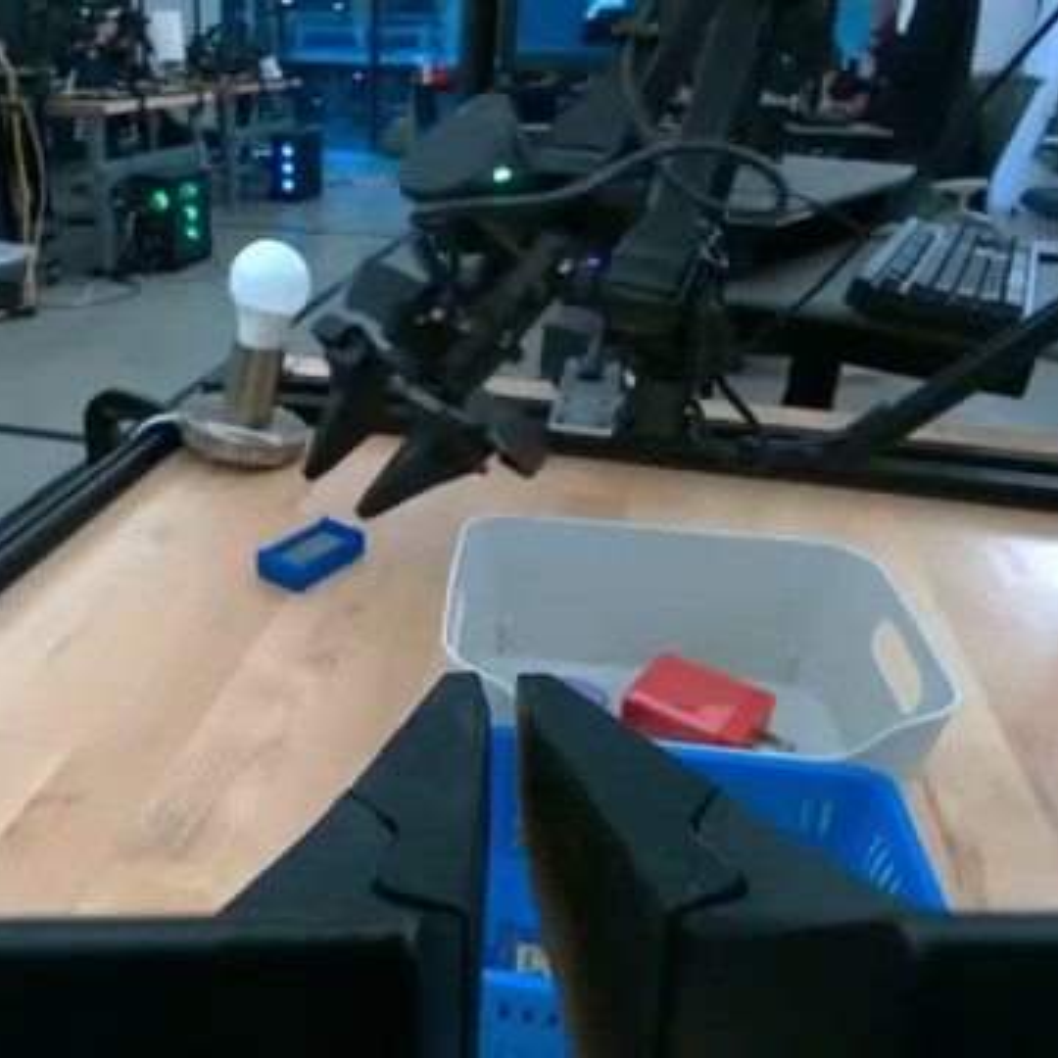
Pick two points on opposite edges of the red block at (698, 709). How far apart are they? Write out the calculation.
Actual size ≈ 5.8 cm
Opposite edges: (635, 685), (764, 734)
Size in the image = √((764 − 635)² + (734 − 685)²) = 138 px
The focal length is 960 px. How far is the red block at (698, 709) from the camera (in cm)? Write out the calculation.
Depth = focal length × actual size / size in the image = 960 × 5.8 / 138 = 40.3 cm
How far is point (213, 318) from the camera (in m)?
4.105
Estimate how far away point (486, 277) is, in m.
0.561
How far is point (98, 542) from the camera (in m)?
0.603
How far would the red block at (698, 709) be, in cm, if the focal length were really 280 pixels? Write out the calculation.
Depth = focal length × actual size / size in the image = 280 × 5.8 / 138 = 11.8 cm
